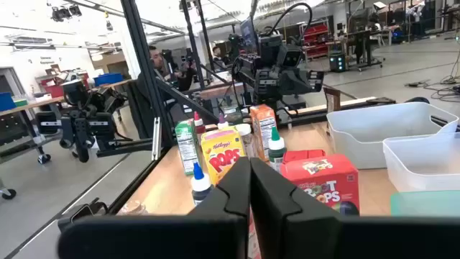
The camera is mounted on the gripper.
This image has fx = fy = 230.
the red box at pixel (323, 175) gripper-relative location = Right 86 millimetres, down 74 millimetres and forward 110 millimetres.
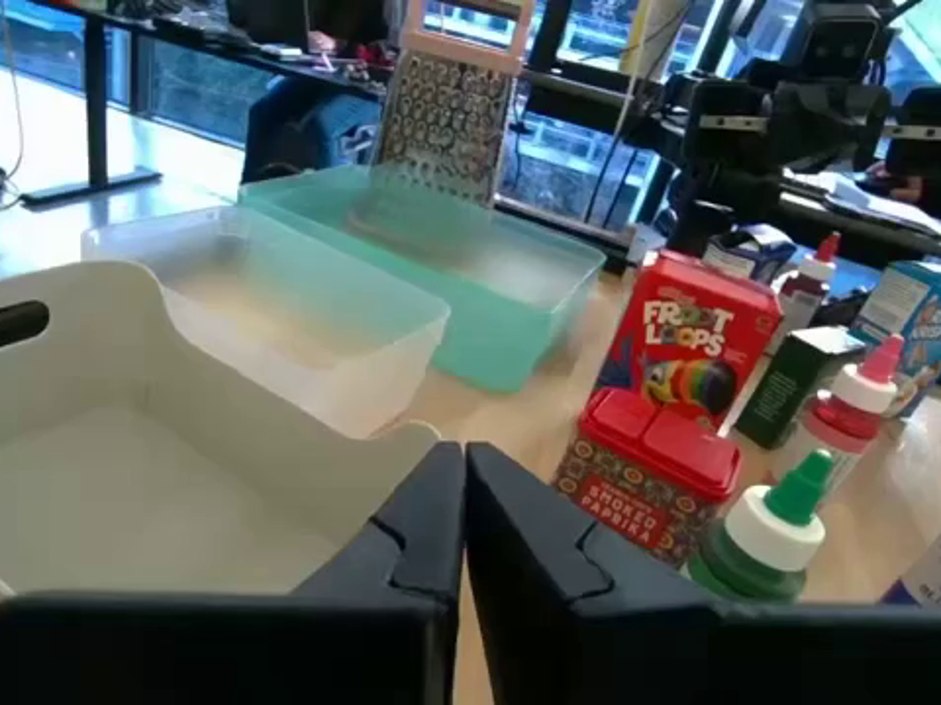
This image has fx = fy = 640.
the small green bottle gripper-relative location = Right 110 millimetres, down 76 millimetres and forward 81 millimetres.
